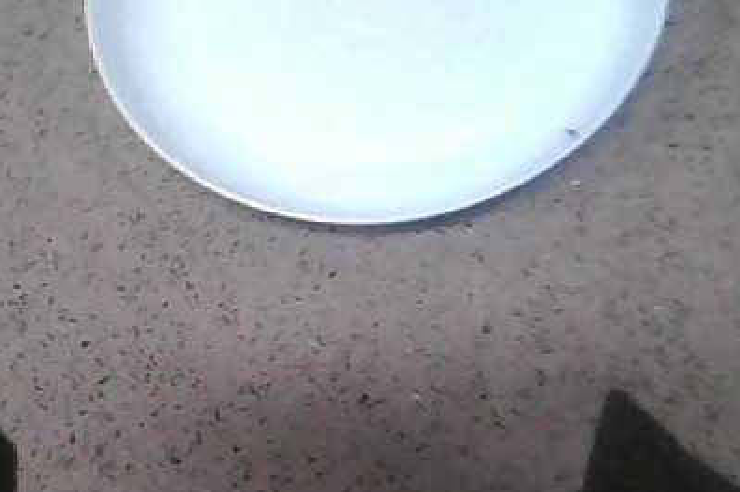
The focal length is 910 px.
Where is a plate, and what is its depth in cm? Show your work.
Location: (343, 41)
Edge pixels: (92, 43), (655, 43)
Size in the image = 655 - 92 = 563 px
Real size ≈ 17.3 cm
Depth = focal length × real size / size in the image = 910 × 17.3 / 563 = 28.0 cm
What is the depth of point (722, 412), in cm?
24.3
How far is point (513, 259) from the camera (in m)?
0.268
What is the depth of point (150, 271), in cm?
28.4
